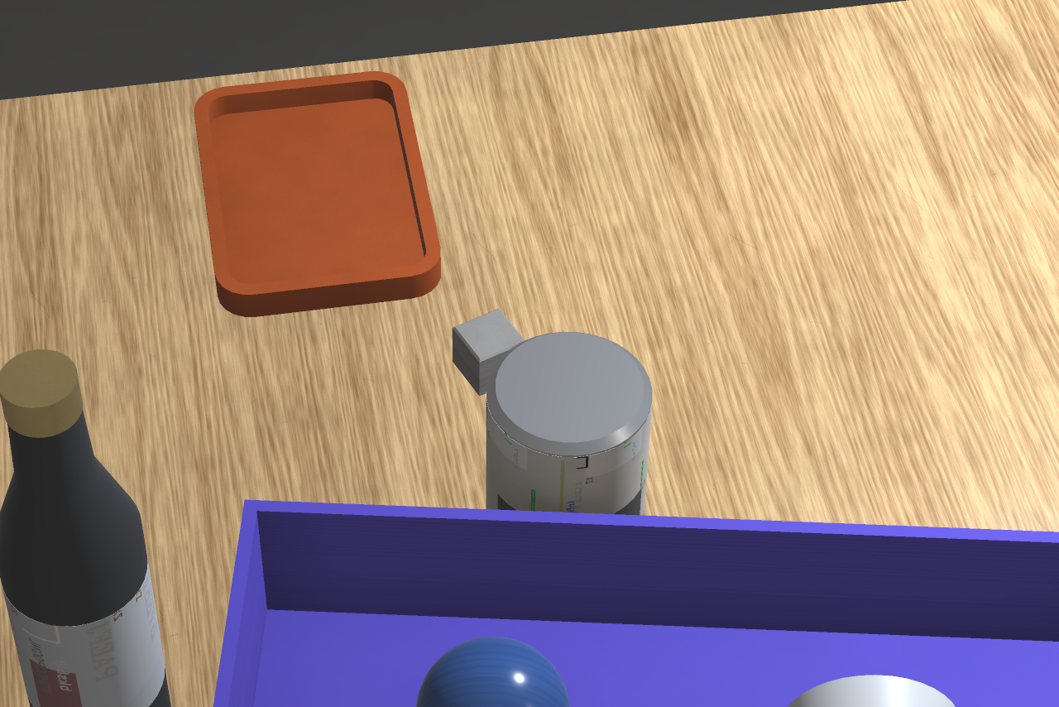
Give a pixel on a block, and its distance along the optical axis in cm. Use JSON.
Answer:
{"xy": [482, 346], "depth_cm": 123.8}

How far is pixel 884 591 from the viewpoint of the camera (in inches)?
44.34

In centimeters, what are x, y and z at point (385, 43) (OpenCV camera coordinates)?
(-15.3, -32.9, 265.4)

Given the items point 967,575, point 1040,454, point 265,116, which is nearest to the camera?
point 967,575

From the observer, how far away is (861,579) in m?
1.121

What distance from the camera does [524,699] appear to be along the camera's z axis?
1048 mm

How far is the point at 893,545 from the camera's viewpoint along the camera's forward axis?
1102 millimetres

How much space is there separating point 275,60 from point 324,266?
136.1 cm

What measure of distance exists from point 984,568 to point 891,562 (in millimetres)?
42

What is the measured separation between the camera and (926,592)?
1.125 meters

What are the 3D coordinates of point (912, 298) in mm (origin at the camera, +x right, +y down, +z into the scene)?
(199, -29, 1302)

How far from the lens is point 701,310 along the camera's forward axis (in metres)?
1.294

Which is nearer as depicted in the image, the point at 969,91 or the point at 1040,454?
the point at 1040,454

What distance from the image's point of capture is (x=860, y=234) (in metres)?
1.334

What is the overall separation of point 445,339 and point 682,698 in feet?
0.818

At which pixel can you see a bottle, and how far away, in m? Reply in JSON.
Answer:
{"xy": [73, 553], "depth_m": 0.986}

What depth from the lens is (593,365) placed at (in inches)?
43.99

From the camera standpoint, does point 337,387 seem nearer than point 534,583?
No

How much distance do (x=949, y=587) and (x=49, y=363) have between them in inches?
16.58
